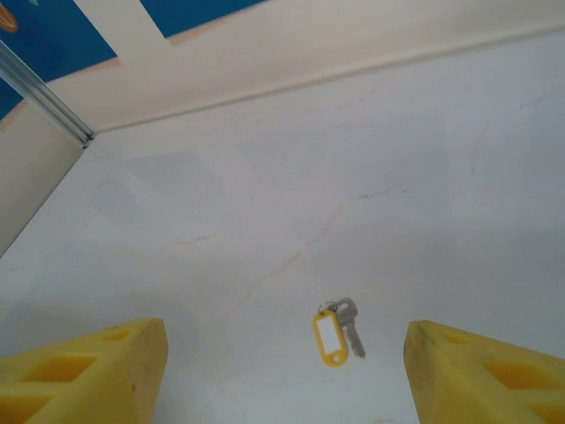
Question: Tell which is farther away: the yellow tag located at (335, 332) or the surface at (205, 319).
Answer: the surface at (205, 319)

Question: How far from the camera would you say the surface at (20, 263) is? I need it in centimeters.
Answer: 58.8 cm

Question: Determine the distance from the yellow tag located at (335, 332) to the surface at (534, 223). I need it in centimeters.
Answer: 18.8 cm

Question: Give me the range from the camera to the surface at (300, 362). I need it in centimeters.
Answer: 29.3 cm

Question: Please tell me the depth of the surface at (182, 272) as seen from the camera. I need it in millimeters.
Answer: 416 mm

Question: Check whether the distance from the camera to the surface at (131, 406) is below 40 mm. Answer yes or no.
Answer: no

